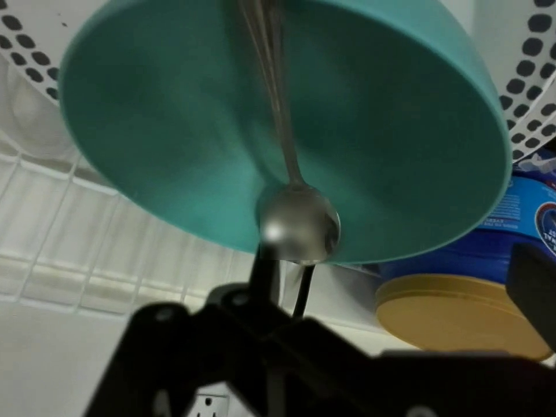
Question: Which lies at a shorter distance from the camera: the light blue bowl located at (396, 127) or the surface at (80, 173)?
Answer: light blue bowl located at (396, 127)

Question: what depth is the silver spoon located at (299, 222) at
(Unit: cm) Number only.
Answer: 22.3

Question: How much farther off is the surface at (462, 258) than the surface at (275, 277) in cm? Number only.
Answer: 18.1

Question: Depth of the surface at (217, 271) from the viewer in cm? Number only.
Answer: 38.1

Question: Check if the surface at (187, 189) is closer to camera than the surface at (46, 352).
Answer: yes

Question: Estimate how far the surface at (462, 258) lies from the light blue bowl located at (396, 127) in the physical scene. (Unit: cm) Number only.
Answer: 16.4

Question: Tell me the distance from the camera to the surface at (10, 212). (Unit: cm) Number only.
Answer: 31.9

